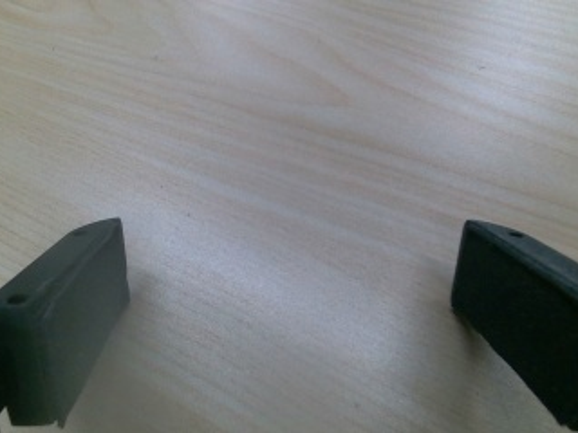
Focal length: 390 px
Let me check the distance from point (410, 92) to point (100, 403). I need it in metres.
0.134

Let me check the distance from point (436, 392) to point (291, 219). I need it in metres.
0.056

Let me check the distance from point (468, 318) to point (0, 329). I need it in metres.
0.095

